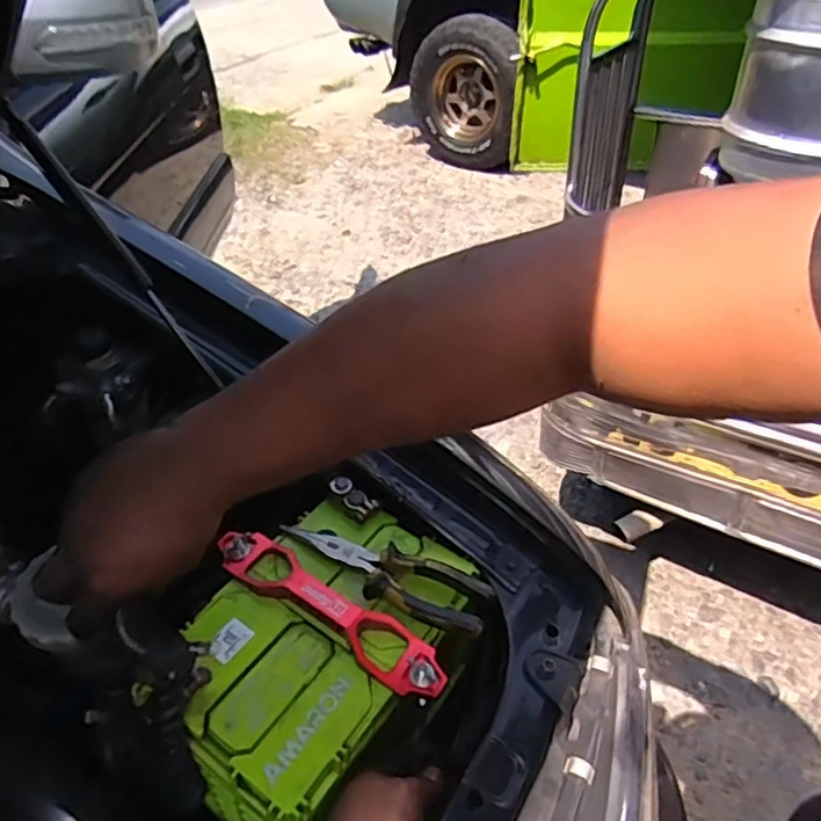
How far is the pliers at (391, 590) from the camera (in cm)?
56.0
